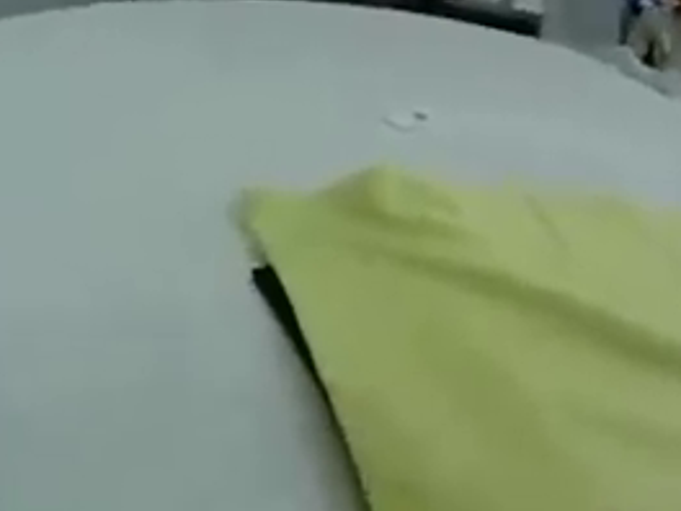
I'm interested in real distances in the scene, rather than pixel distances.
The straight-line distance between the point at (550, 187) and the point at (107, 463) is 0.319 meters.
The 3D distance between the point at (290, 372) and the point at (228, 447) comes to 0.037 meters.
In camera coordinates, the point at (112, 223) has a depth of 0.248 meters.
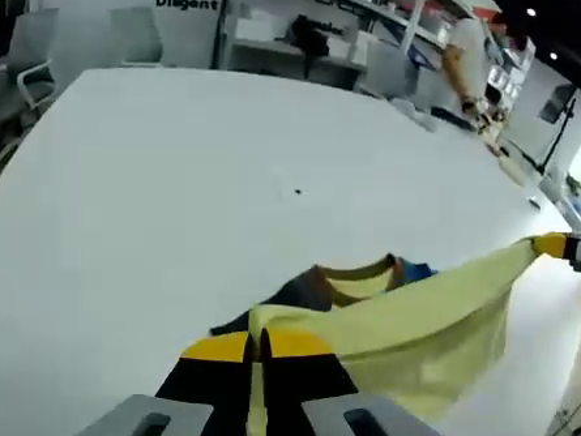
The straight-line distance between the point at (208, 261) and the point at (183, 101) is 0.431 meters.
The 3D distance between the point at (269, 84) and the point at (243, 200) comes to 0.561 meters.
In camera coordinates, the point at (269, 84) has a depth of 0.777 meters.
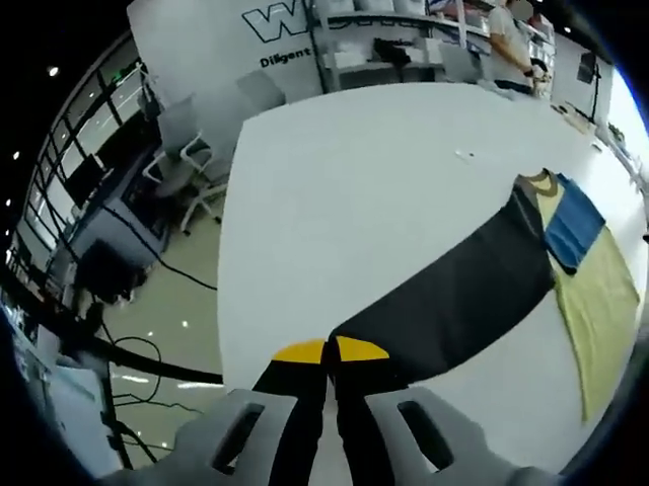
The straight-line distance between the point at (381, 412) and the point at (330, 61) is 2.006 meters.
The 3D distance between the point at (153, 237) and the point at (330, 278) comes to 1.781 meters.
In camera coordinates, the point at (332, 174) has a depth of 0.354 meters.
